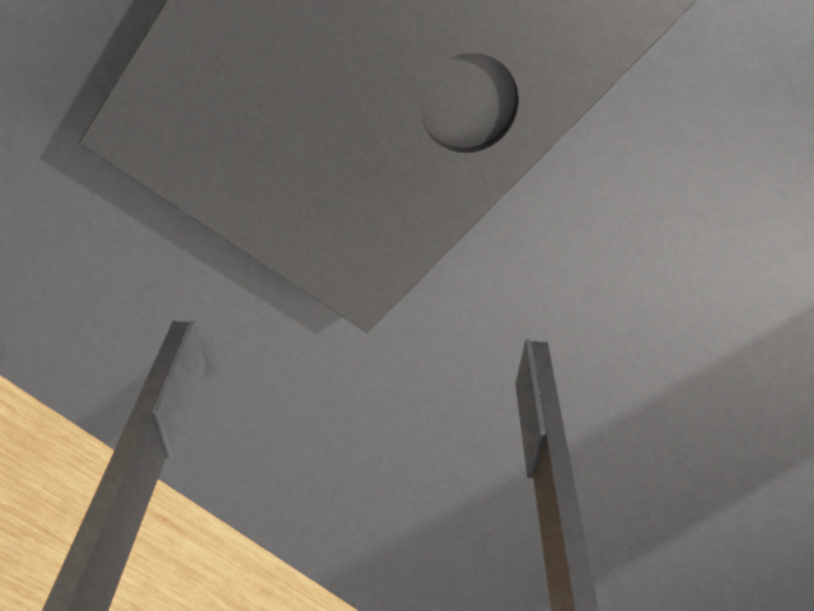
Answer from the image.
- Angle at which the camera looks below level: 57 degrees
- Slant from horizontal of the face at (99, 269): 0 degrees
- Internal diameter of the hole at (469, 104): 3 cm
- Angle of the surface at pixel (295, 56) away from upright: 90 degrees
